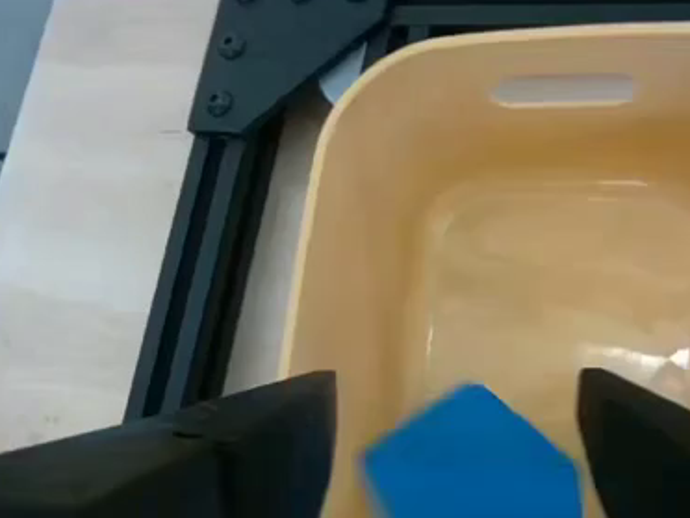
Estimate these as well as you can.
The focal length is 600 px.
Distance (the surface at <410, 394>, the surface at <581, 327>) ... 5 cm.
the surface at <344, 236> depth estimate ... 15 cm.
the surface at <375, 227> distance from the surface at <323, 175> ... 3 cm.
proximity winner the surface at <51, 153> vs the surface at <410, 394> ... The surface at <410, 394>.
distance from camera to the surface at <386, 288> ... 17 cm.
